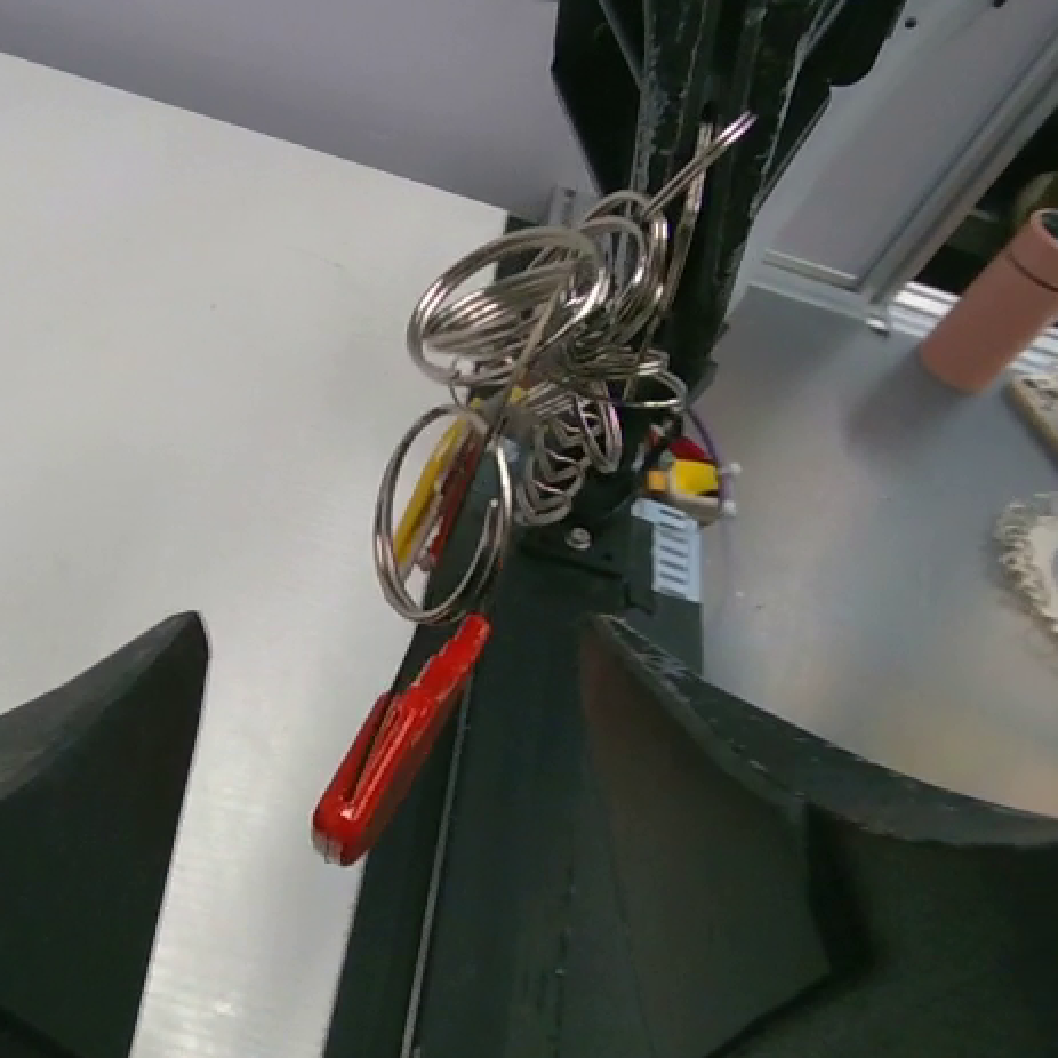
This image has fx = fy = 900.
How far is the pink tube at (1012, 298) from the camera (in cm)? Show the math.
Actual span ≈ 6.3 cm
Opposite edges: (982, 268), (1042, 328)
Span in pixels = sqrt((1042 - 982)^2 + (328 - 268)^2) = 85 px
Distance from the camera = focal length * actual span / span in pixels = 900 * 6.3 / 85 = 66.7 cm
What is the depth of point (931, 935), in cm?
5.3
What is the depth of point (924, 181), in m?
0.718
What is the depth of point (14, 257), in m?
0.589
